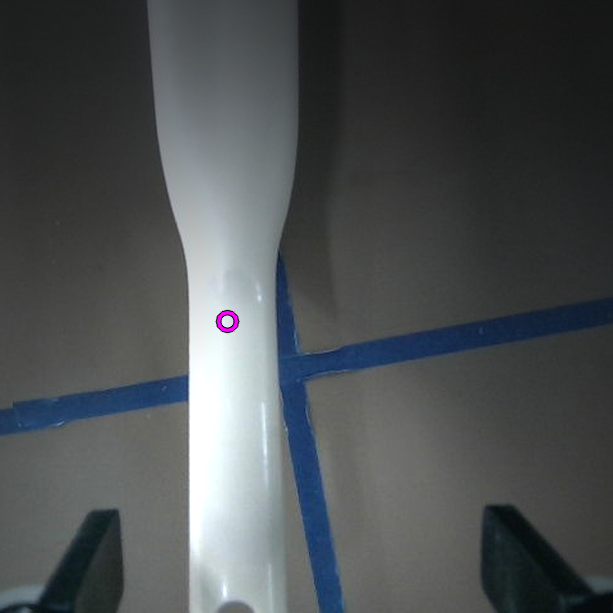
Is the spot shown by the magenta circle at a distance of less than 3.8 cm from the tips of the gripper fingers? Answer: no
